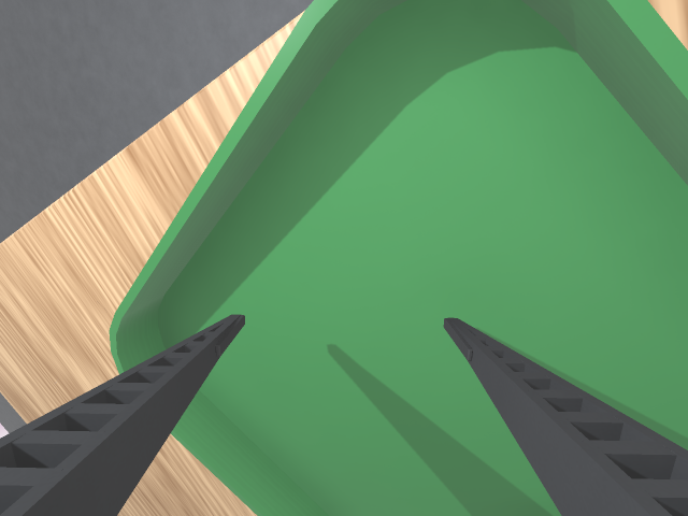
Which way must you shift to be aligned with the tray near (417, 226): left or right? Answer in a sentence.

I'd say right.

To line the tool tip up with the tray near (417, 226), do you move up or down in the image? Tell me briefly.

Direction: up.

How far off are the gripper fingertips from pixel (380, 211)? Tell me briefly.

5.6 cm, roughly.

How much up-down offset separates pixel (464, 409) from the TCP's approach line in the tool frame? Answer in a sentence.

Jog 6.3 cm down.

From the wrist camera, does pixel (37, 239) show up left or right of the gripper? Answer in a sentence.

I'm going with left.

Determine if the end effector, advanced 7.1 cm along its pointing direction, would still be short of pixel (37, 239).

yep

